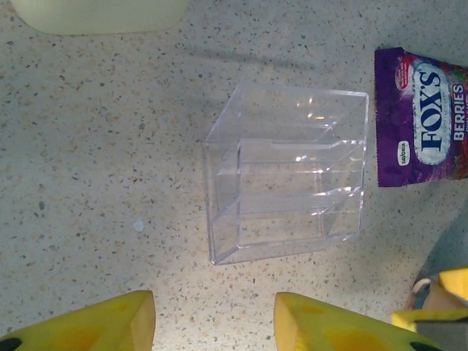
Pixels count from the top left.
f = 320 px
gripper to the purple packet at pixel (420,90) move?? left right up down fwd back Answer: Right: 193 millimeters, then up: 26 millimeters, then forward: 240 millimeters
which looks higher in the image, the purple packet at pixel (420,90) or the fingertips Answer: The purple packet at pixel (420,90)
